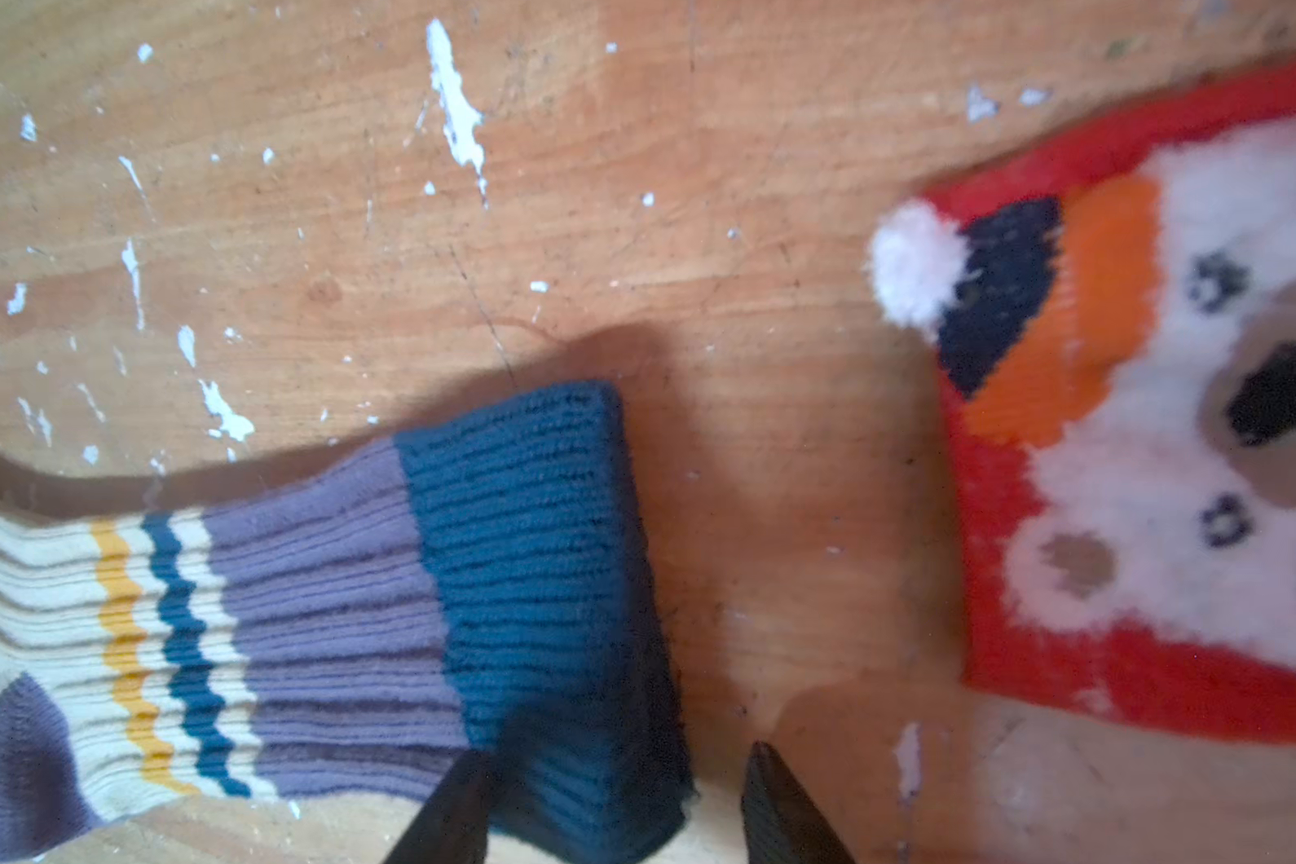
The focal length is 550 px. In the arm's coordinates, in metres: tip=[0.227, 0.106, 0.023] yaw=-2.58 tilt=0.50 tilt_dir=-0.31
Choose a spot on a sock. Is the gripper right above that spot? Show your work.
Sock: pixel (1154, 288)
Going straight down, the gripper lands at: (623, 778)
Gap right in the picture ≈ 0.067 m
Gap up in the picture ≈ 0.073 m
Picture right, in the arm's axes = (cos(yaw), sin(yaw)) = (cos(-2.58), sin(-2.58)) = (-0.846, -0.533)
Picture up, in the arm's axes = (-sin(yaw), cos(yaw)) = (0.533, -0.846)
Move = gap right * picture right + gap up * picture up = 0.067 * (-0.846, -0.533) + 0.073 * (0.533, -0.846) = (-0.018, -0.097) m
Target = tip + move = (0.227, 0.106) + (-0.018, -0.097) = (0.209, 0.009) m
Length of the move = sqrt((-0.018)^2 + (-0.097)^2) = 0.099 m
Lined up (within 0.02 m)? 0.099 >= 0.02, so no
